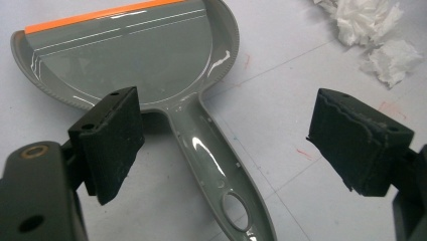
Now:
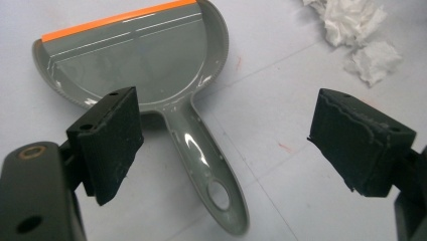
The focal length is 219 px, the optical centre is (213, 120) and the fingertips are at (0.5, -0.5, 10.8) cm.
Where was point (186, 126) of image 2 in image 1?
[193, 128]
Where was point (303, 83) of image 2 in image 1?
[318, 84]
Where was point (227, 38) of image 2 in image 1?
[237, 34]
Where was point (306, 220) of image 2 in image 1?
[335, 239]
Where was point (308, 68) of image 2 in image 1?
[322, 68]
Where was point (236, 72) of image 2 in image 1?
[245, 71]
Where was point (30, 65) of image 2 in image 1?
[9, 60]
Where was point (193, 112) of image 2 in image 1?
[203, 112]
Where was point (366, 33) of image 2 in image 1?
[382, 31]
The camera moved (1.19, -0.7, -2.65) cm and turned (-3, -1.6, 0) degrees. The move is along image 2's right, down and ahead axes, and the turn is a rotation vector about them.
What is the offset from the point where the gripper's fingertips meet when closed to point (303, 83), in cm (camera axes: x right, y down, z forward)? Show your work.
In image 1: (318, 84)
Lens distortion: small
Corrected for the turn = (318, 84) rotated by (3, 1.6, 0) degrees = (327, 72)
Parallax in x = 327 − 303 = 24 px
Pixels from centre = 327 − 213 = 114 px
Depth = (focal length × move right − pixels from centre × move ahead) ÷ parallax = (219 × 1.19 − 114 × (-2.65)) ÷ 24 = (260.61 − (-302.1)) ÷ 24 = 562.71 ÷ 24 = 23.4 cm
Right of the camera = (x − centre x) × depth ÷ focal length = (303 − 213) × 23.4 ÷ 219 = 9.6 cm
Down from the camera = (y − centre y) × depth ÷ focal length = (83 − 120) × 23.4 ÷ 219 = -4.0 cm
From the fingertips = (right, down, depth) − fingertips = (9.6, -4.0, 23.4) − (0.5, -0.5, 10.8) = (9.1, -3.5, 12.6) cm
Between the fingers? no
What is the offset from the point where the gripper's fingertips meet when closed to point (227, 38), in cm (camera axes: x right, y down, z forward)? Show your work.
In image 1: (237, 34)
Lens distortion: small
Corrected for the turn = (237, 34) rotated by (3, 1.6, 0) degrees = (244, 20)
Parallax in y = 20 − 38 = -18 px
Pixels from centre = 20 − 120 = -100 px
Depth = (focal length × move down − pixels from centre × move ahead) ÷ parallax = (219 × (-0.7) − (-100) × (-2.65)) ÷ (-18) = (-153.3 − 265) ÷ (-18) = -418.3 ÷ (-18) = 23.2 cm
Right of the camera = (x − centre x) × depth ÷ focal length = (227 − 213) × 23.2 ÷ 219 = 1.5 cm
Down from the camera = (y − centre y) × depth ÷ focal length = (38 − 120) × 23.2 ÷ 219 = -8.7 cm
From the fingertips = (right, down, depth) − fingertips = (1.5, -8.7, 23.2) − (0.5, -0.5, 10.8) = (1.0, -8.2, 12.4) cm
Between the fingers? no
